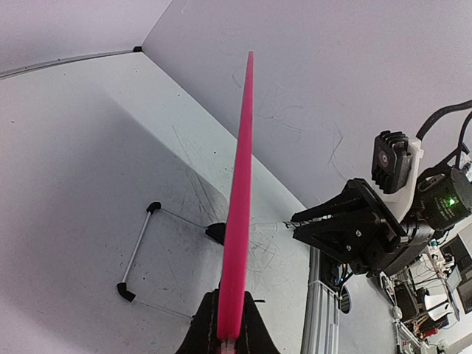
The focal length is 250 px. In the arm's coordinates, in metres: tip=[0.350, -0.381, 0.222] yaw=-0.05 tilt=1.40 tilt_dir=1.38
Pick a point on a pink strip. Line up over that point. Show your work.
Pink strip: at (231, 287)
Where the gripper would land: (102, 346)
Offset right in the image: about -0.020 m (measured in the arm's xy plane; from this camera angle, the point appears right of the landing spot)
Offset up in the image: about -0.011 m (measured in the arm's xy plane; from this camera angle, the point appears above the landing spot)
Image right, in the arm's axes = (cos(yaw), sin(yaw)) = (cos(-0.05), sin(-0.05)) = (0.999, -0.050)
Image up, in the arm's axes = (-sin(yaw), cos(yaw)) = (0.050, 0.999)
Move = offset right * image right + offset up * image up = -0.020 * (0.999, -0.050) + (-0.011) * (0.050, 0.999) = (-0.021, -0.010) m
Target = tip + move = (0.350, -0.381) + (-0.021, -0.010) = (0.329, -0.391) m
Length of the move = sqrt((-0.021)^2 + (-0.010)^2) = 0.023 m
Lined up already (within 0.02 m)? 0.023 >= 0.02, so no
